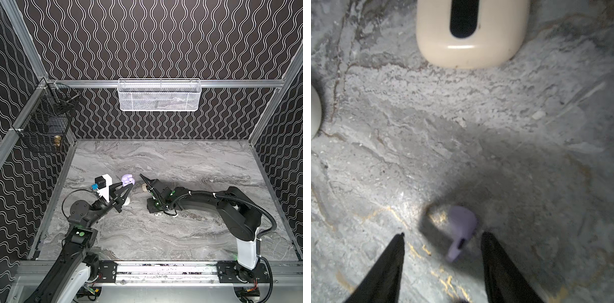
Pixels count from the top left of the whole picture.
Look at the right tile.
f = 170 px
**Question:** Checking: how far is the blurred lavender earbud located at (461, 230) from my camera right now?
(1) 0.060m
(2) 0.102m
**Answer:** 2

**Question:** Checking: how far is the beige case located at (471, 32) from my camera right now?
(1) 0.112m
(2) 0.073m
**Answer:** 2

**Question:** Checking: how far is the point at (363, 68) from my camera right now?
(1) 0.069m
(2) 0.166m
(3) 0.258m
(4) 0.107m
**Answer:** 4

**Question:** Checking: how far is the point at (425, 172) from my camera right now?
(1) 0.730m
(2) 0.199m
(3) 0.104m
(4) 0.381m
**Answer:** 3

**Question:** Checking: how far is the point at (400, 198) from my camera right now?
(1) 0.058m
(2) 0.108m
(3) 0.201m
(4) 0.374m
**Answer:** 2

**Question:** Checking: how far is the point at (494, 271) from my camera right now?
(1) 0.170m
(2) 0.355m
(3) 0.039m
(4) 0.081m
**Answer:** 4

